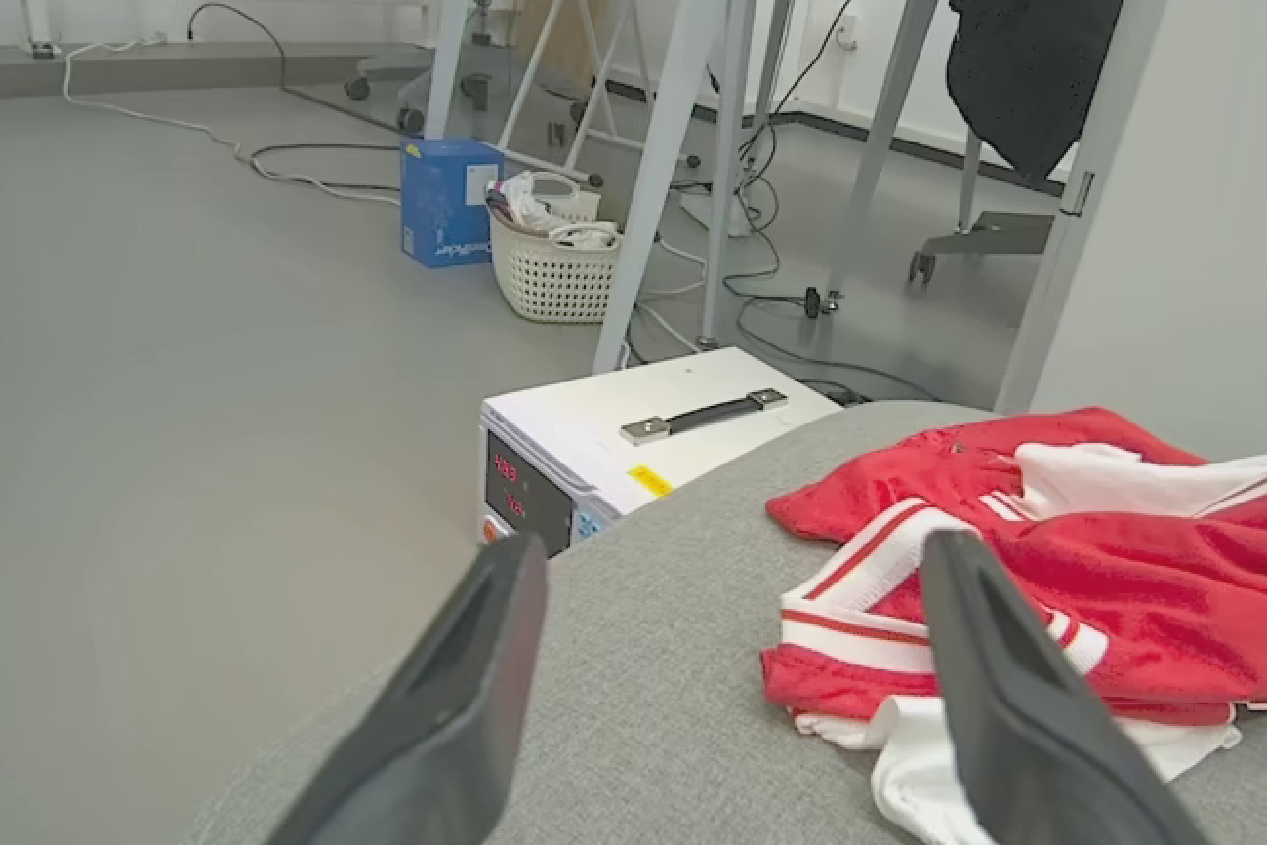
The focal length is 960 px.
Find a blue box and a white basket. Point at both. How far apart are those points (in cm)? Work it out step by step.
Blue box: pixel (448, 166), depth ≈ 154.9 cm
White basket: pixel (551, 274), depth ≈ 145.2 cm
Difference in the image plane ≈ 27.1 cm
Depth difference = 154.9 - 145.2 = 9.7 cm
Distance = sqrt(difference in the image plane^2 + depth difference^2) = sqrt(27.1^2 + 9.7^2) = 28.8 cm
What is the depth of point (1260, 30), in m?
0.615
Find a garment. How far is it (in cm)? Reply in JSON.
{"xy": [1203, 566], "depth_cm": 31.4}
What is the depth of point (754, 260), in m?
1.929
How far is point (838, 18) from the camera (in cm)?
284.1
